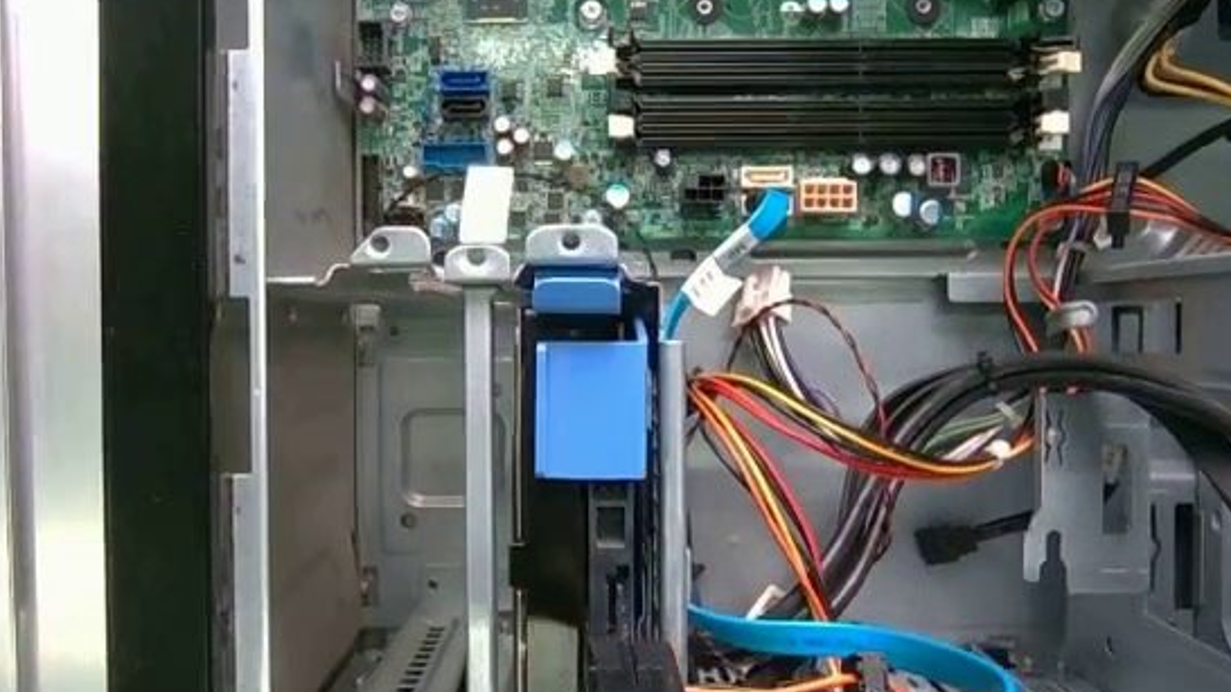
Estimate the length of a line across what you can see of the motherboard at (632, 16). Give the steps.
Real span: about 24.1 cm
Endpoints: (359, 16), (1067, 16)
Apparent span = 1067 - 359 = 708 px
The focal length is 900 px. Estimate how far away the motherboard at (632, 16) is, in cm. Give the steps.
Distance from the camera = focal length * real span / apparent span = 900 * 24.1 / 708 = 30.6 cm
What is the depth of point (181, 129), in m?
0.153
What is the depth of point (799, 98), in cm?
30.0
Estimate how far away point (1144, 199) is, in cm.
26.6
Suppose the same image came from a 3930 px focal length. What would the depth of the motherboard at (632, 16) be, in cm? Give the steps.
Distance from the camera = focal length * real span / apparent span = 3930 * 24.1 / 708 = 133.8 cm
